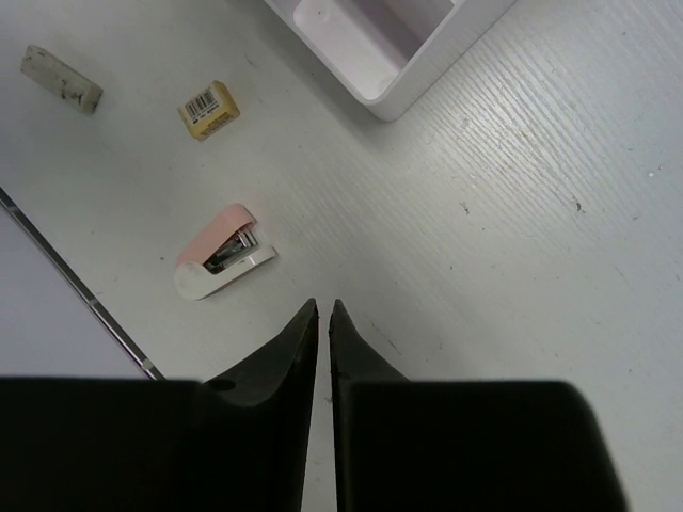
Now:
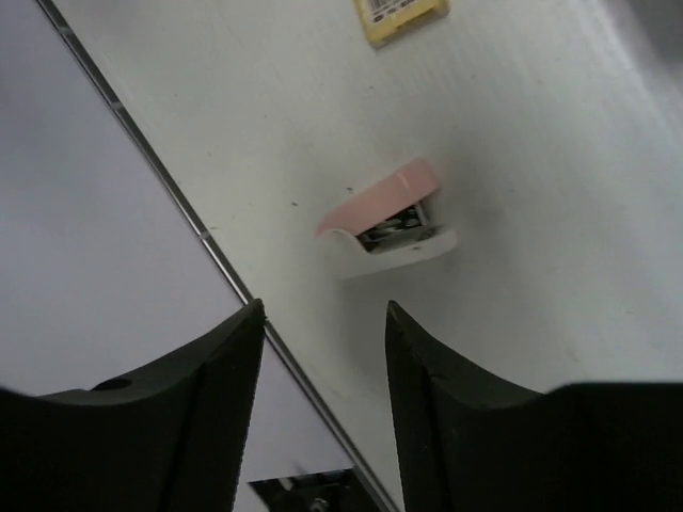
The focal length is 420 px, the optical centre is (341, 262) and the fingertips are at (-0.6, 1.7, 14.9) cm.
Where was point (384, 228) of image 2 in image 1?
[222, 255]
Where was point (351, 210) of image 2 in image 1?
[193, 246]
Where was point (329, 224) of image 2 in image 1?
[181, 260]
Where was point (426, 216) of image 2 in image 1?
[252, 241]
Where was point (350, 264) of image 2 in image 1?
[200, 286]
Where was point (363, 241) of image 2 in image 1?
[208, 268]
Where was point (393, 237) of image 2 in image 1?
[228, 260]
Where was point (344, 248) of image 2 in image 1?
[195, 274]
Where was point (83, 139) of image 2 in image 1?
out of view
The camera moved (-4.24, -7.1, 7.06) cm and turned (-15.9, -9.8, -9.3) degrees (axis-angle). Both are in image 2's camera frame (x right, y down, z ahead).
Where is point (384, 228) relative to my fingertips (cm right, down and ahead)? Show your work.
Match in image 1: (222, 255)
Lens distortion: small
Corrected for the turn = (222, 255) rotated by (15.9, 9.8, 9.3) degrees = (305, 123)
Parallax in y = 123 − 228 = -105 px
Pixels from centre = 123 − 262 = -139 px
Depth = (focal length × move down − pixels from centre × move ahead) ÷ parallax = (420 × (-7.1) − (-139) × 7.06) ÷ (-105) = (-2982 − (-981.34)) ÷ (-105) = -2000.66 ÷ (-105) = 19.1 cm
Right of the camera = (x − centre x) × depth ÷ focal length = (384 − 341) × 19.1 ÷ 420 = 2.0 cm
Down from the camera = (y − centre y) × depth ÷ focal length = (228 − 262) × 19.1 ÷ 420 = -1.5 cm
From the fingertips = (right, down, depth) − fingertips = (2.0, -1.5, 19.1) − (-0.6, 1.7, 14.9) = (2.6, -3.2, 4.2) cm
If I closed now, would that point be between the fingertips? no
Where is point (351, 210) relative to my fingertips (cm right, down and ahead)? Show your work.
Match in image 1: (193, 246)
Lens distortion: small
Corrected for the turn = (193, 246) rotated by (15.9, 9.8, 9.3) degrees = (278, 110)
Parallax in y = 110 − 210 = -100 px
Pixels from centre = 110 − 262 = -152 px
Depth = (focal length × move down − pixels from centre × move ahead) ÷ parallax = (420 × (-7.1) − (-152) × 7.06) ÷ (-100) = (-2982 − (-1073.12)) ÷ (-100) = -1908.88 ÷ (-100) = 19.1 cm
Right of the camera = (x − centre x) × depth ÷ focal length = (351 − 341) × 19.1 ÷ 420 = 0.5 cm
Down from the camera = (y − centre y) × depth ÷ focal length = (210 − 262) × 19.1 ÷ 420 = -2.4 cm
From the fingertips = (right, down, depth) − fingertips = (0.5, -2.4, 19.1) − (-0.6, 1.7, 14.9) = (1.1, -4.1, 4.2) cm
If I closed now, would that point be between the fingertips? no
